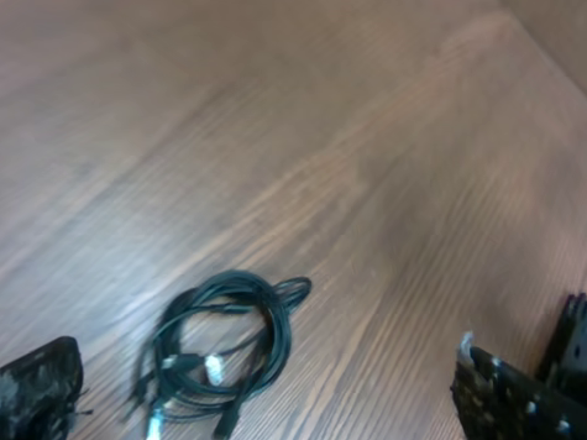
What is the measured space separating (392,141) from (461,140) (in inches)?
4.90

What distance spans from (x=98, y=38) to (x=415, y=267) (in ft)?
1.356

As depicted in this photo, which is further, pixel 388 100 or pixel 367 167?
pixel 388 100

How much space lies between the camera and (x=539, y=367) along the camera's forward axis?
48.9 cm

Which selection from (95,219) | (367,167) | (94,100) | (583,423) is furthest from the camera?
(367,167)

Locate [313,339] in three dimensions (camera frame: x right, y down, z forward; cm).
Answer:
(1.8, 11.3, 38.1)

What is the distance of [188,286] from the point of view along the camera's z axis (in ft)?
1.139

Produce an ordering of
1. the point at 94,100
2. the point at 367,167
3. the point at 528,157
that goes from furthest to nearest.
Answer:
1. the point at 528,157
2. the point at 367,167
3. the point at 94,100

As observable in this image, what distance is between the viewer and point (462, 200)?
530 mm

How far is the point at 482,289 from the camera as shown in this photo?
0.493 m

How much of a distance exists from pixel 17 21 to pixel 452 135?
52.5cm

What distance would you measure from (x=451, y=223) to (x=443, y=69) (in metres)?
0.250

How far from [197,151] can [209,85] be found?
0.082m

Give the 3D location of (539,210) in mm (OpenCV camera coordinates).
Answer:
(353, -13, 591)

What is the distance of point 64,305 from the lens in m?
0.302

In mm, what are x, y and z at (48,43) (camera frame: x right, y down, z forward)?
(-231, -167, 365)

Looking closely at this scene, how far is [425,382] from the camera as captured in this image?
41.7 centimetres

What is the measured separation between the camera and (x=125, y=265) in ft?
1.085

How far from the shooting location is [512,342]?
0.485 metres

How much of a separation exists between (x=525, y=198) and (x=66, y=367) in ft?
2.079

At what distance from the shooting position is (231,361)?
34.2 centimetres

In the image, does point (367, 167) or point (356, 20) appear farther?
point (356, 20)

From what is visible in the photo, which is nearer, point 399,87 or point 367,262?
point 367,262
